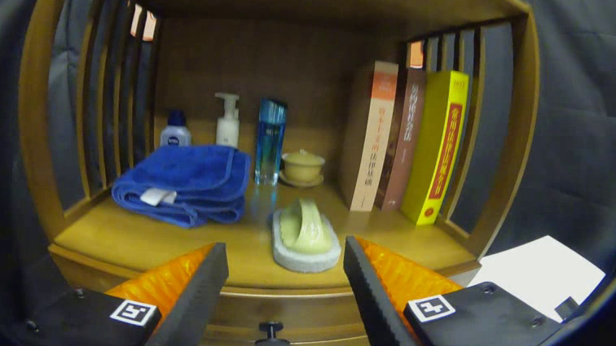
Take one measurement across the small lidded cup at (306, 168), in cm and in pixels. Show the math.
Actual size ≈ 7.6 cm
Endpoints: (283, 166), (322, 170)
Apparent size = sqrt((322 - 283)^2 + (170 - 166)^2) = 39 px
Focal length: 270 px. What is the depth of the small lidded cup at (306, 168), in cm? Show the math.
Depth = focal length * actual size / apparent size = 270 * 7.6 / 39 = 52.6 cm
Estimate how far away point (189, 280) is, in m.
0.098
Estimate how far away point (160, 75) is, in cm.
52.3
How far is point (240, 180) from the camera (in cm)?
38.4
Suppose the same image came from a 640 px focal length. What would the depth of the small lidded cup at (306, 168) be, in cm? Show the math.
Depth = focal length * actual size / apparent size = 640 * 7.6 / 39 = 124.7 cm
